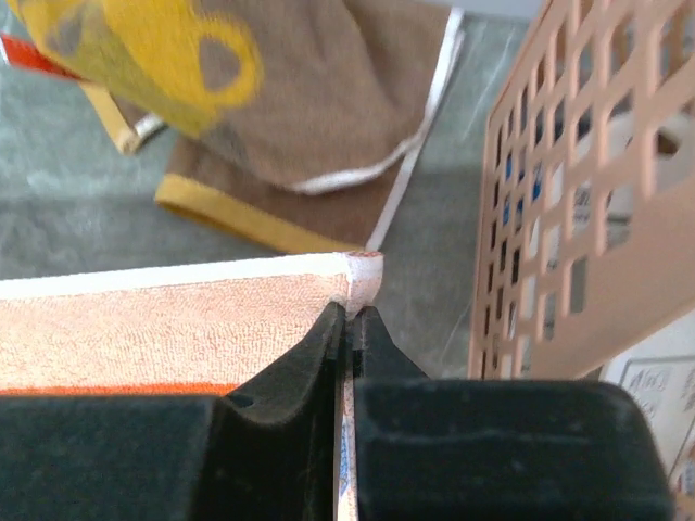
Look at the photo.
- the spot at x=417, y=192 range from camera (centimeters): 25.6
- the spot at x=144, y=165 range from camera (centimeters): 27.0
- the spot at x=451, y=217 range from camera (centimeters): 25.3
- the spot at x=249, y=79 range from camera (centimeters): 19.9
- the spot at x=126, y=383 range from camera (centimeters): 15.8
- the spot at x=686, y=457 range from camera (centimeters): 17.7
